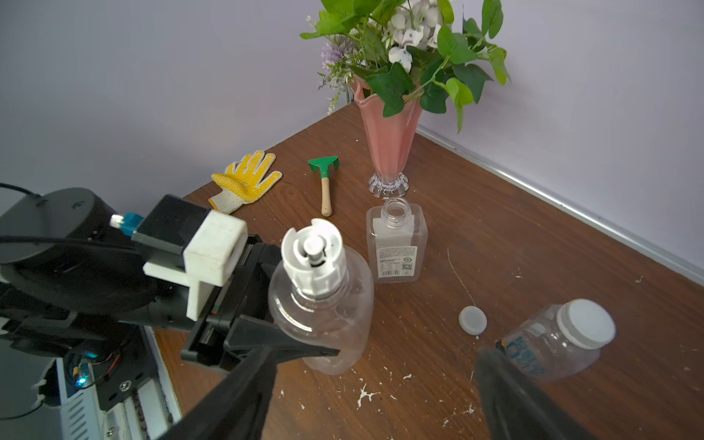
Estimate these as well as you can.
Still short of the slim bottle located at (x=321, y=286) after the jaws advance 2cm straight ahead?
[A] Yes [B] No
A
how far from the square labelled bottle located at (x=397, y=230) are the gripper tips right now
[A] 25cm [B] 17cm [C] 11cm [D] 38cm
A
gripper axis vs the slim bottle located at (x=321, y=286): inside 5cm?
[A] Yes [B] No
A
Do we move right or left to line up with the white cap located at (x=585, y=323)?
[A] left [B] right
B
With 20cm more along my pointing direction, would I still be short of the white cap located at (x=585, y=323)?
[A] No [B] Yes
A
